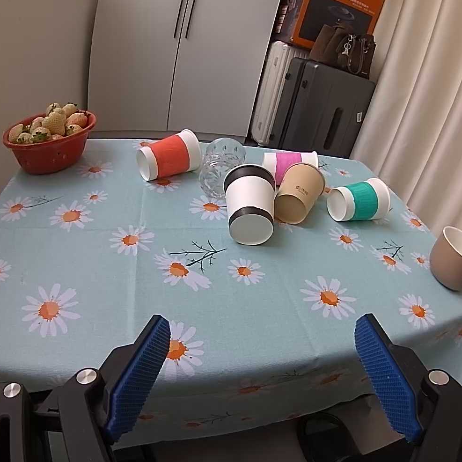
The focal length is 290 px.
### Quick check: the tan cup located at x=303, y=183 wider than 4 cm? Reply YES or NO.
YES.

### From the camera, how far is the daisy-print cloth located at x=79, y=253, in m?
Roughly 0.284 m.

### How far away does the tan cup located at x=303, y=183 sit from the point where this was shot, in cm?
Roughly 41.4 cm.

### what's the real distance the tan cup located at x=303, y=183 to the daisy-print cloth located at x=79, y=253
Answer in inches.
Roughly 12.4 in.

